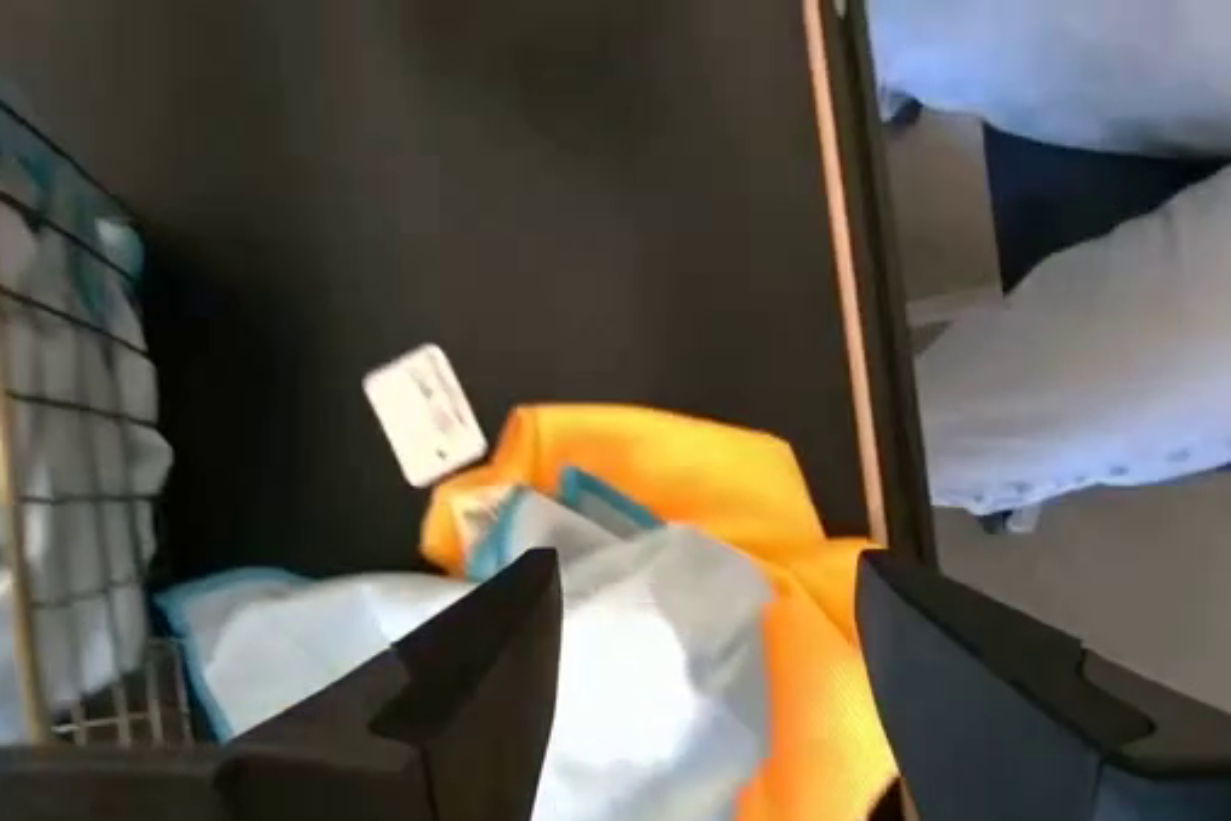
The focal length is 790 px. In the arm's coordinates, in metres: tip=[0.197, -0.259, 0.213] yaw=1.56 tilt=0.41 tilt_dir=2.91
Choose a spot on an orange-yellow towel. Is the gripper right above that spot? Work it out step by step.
Orange-yellow towel: at (693, 496)
Spot straight below the gripper: (622, 520)
Gap right in the image ≈ 0.029 m
Gap up in the image ≈ 0.008 m
Image right, in the arm's axes = (cos(yaw), sin(yaw)) = (cos(1.56), sin(1.56)) = (0.011, 1.000)
Image up, in the arm's axes = (-sin(yaw), cos(yaw)) = (-1.000, 0.011)
Move = gap right × image right + gap up × image up = 0.029 × (0.011, 1.000) + 0.008 × (-1.000, 0.011) = (-0.008, 0.029) m
Target = tip + move = (0.197, -0.259) + (-0.008, 0.029) = (0.189, -0.230) m
Distance to move = √((-0.008)² + 0.029²) = 0.030 m
Lined up (within 0.02 m)? 0.030 ≥ 0.02, so no
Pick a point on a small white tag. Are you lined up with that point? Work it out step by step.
Small white tag: at (423, 416)
Spot straight below the gripper: (622, 520)
Gap right in the image ≈ -0.078 m
Gap up in the image ≈ 0.040 m
Image right, in the arm's axes = (cos(yaw), sin(yaw)) = (cos(1.56), sin(1.56)) = (0.011, 1.000)
Image up, in the arm's axes = (-sin(yaw), cos(yaw)) = (-1.000, 0.011)
Move = gap right × image right + gap up × image up = -0.078 × (0.011, 1.000) + 0.040 × (-1.000, 0.011) = (-0.041, -0.078) m
Target = tip + move = (0.197, -0.259) + (-0.041, -0.078) = (0.156, -0.337) m
Distance to move = √((-0.041)² + (-0.078)²) = 0.088 m
Lined up (within 0.02 m)? 0.088 ≥ 0.02, so no
